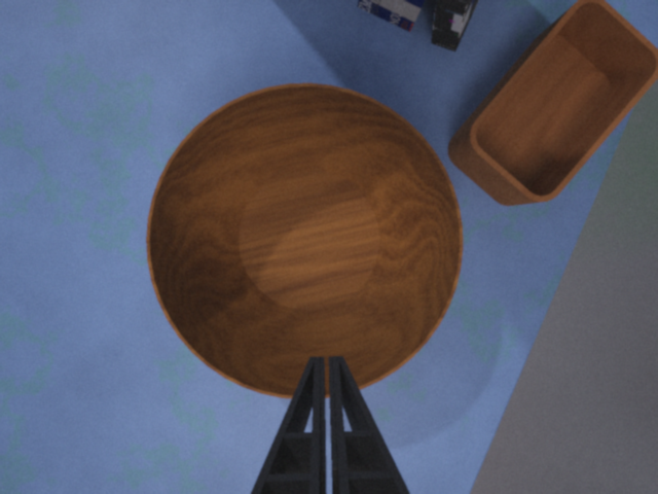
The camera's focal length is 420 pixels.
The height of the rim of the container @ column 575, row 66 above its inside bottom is 4.0 cm.
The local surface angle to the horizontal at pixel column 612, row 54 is 90°.
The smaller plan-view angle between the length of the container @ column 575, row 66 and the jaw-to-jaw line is 49°.
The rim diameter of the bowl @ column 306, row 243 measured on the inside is 15.9 cm.
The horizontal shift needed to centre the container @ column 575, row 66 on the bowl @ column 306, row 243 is 17.5 cm.
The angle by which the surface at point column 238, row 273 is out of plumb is 45°.
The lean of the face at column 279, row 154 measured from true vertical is 40°.
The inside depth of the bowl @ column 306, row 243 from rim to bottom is 7.1 cm.
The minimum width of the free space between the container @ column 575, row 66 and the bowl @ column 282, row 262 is 3.6 cm.
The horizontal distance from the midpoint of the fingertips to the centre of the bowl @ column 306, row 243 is 3.2 cm.
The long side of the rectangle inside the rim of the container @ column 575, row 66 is 11.0 cm.
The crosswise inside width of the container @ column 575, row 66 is 6.0 cm.
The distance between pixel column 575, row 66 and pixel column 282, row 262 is 24.2 cm.
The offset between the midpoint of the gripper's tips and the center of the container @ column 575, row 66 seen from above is 18.5 cm.
